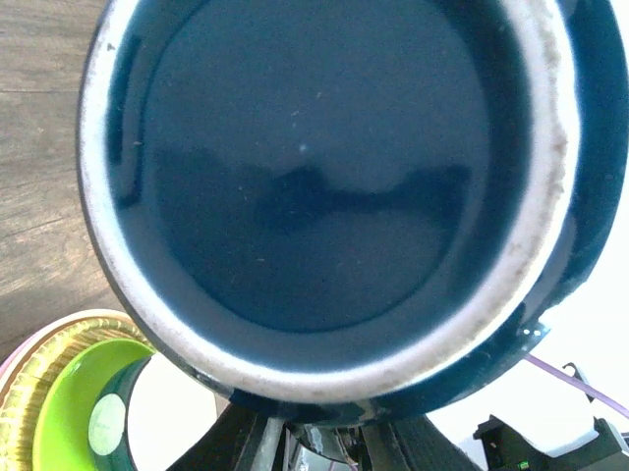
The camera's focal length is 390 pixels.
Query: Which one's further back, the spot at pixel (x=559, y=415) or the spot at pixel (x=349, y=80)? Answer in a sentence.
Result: The farther one is the spot at pixel (x=559, y=415).
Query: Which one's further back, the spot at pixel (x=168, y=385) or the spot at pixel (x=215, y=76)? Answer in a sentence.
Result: The farther one is the spot at pixel (x=168, y=385).
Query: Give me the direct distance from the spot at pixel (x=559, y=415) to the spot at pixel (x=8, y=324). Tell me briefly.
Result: Just about 45.6 centimeters.
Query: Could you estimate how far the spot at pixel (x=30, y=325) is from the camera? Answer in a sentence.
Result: I'd estimate 32.0 centimeters.
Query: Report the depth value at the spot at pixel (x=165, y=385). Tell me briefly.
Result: Maybe 32.1 centimeters.
